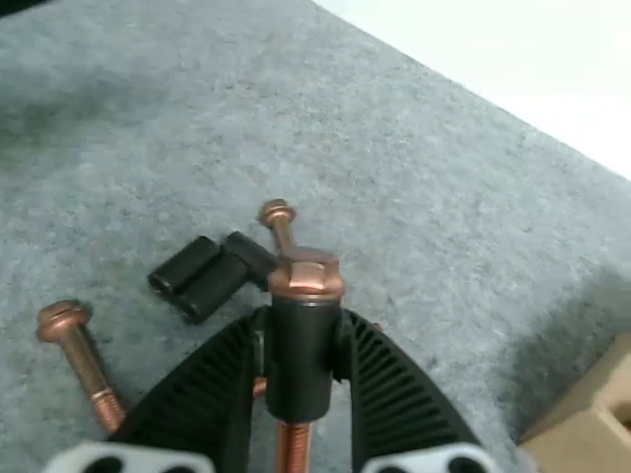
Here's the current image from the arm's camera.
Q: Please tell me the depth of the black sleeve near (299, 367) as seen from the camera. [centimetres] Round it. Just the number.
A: 12
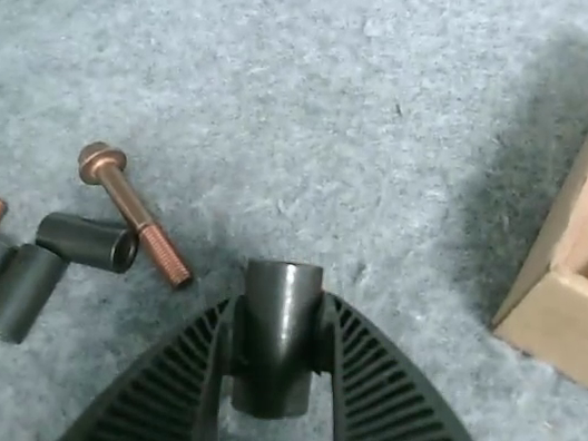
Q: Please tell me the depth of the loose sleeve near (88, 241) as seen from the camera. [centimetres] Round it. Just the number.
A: 19
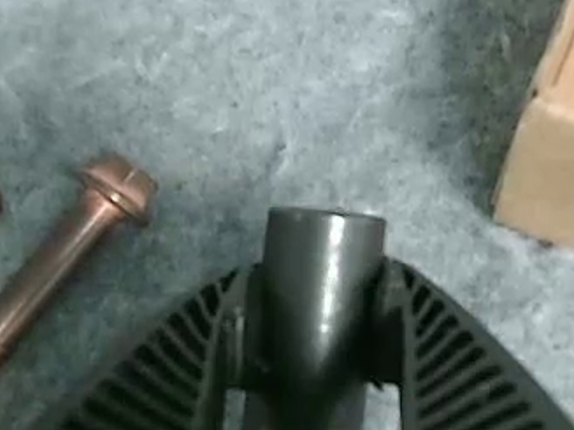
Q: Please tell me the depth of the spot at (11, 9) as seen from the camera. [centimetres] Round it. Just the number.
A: 21
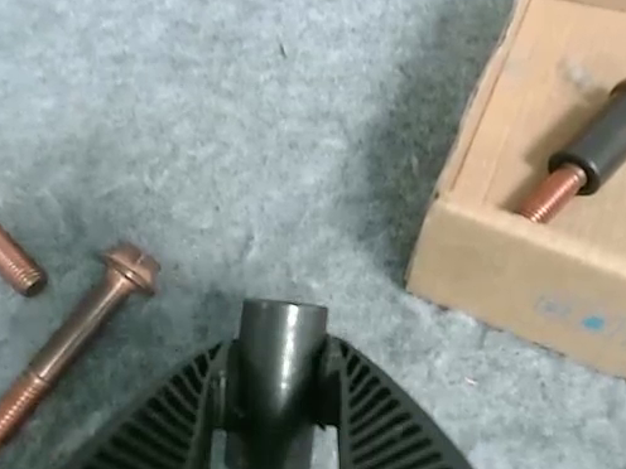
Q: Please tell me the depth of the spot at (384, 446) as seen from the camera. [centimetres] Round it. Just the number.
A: 9
